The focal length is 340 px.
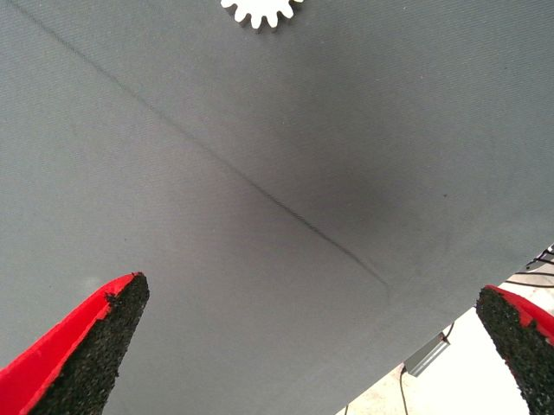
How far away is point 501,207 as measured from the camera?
0.217 metres

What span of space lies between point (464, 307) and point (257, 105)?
0.675ft

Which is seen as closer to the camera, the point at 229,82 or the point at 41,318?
the point at 229,82

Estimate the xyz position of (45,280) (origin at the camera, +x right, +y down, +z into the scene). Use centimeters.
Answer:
(-16.2, 4.8, 22.7)

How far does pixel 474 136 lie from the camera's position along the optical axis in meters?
0.199

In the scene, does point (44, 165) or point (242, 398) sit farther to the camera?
point (242, 398)

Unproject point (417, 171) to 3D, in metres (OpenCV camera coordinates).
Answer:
(0.083, -0.024, 0.206)

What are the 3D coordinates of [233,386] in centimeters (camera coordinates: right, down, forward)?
(-4.0, 14.2, 27.0)

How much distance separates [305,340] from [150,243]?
0.134 m

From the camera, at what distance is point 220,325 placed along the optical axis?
0.246 metres

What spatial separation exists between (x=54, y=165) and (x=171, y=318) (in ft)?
0.417

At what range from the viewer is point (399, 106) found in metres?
0.191

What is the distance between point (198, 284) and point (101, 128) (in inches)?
4.54

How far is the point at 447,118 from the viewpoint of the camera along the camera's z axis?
0.194 m

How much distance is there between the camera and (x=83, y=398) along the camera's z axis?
67 mm

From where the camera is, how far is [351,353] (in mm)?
260

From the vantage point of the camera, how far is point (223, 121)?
0.625ft

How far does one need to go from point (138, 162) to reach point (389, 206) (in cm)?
15.7

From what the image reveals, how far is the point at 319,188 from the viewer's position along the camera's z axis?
0.683 feet

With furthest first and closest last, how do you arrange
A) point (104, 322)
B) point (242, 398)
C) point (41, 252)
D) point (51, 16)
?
point (242, 398), point (41, 252), point (51, 16), point (104, 322)

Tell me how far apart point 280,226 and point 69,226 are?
0.134 metres

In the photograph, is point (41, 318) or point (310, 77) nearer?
point (310, 77)

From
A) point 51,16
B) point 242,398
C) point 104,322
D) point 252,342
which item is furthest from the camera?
point 242,398
